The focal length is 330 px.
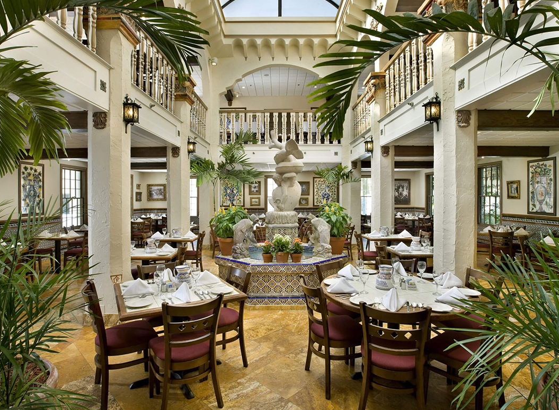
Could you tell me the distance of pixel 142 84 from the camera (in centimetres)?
533

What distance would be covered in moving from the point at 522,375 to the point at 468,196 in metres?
2.00

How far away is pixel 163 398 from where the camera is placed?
90.2 inches

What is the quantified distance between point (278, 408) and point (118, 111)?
3727 millimetres

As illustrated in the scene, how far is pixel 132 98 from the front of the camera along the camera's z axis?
4765 millimetres

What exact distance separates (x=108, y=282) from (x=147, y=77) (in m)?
3.21

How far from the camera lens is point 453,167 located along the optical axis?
4.16 m

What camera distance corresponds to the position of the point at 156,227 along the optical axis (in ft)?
37.5

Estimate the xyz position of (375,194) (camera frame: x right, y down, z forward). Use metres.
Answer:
(2.14, -0.24, 7.46)

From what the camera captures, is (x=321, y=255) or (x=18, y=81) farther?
(x=321, y=255)

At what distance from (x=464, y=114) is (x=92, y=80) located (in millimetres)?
4389

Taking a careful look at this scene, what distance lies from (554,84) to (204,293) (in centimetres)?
434

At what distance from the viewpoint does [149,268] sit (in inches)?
143

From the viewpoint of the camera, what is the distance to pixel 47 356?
3194mm

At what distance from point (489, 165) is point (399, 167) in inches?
101

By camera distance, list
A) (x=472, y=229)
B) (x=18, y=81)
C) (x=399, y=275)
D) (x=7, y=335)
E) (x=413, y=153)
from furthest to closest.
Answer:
(x=413, y=153) > (x=472, y=229) > (x=399, y=275) > (x=18, y=81) > (x=7, y=335)

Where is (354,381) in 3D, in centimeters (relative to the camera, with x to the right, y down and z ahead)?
(63, 149, 287)

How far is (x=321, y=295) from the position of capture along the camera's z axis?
8.55ft

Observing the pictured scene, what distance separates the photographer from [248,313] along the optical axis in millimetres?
4567

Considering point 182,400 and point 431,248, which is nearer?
point 182,400

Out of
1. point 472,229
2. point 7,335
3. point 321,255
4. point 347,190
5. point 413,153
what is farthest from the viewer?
point 347,190

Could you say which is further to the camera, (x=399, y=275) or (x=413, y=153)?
(x=413, y=153)

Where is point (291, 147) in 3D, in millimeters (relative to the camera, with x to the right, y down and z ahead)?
(210, -990, 5713)
